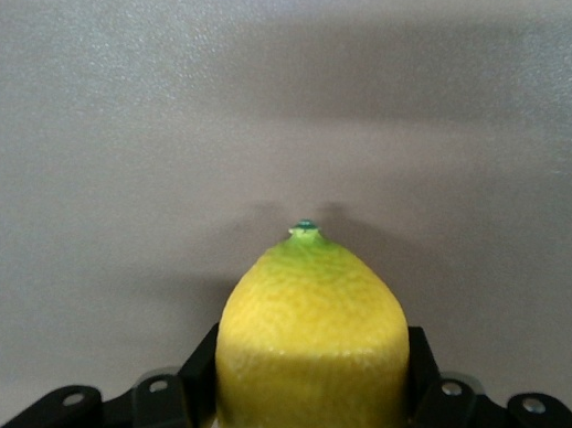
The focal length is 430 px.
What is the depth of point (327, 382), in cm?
10.9
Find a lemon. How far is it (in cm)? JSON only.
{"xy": [313, 348], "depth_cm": 11.0}
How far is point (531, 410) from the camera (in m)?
0.10
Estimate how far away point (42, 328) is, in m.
0.15
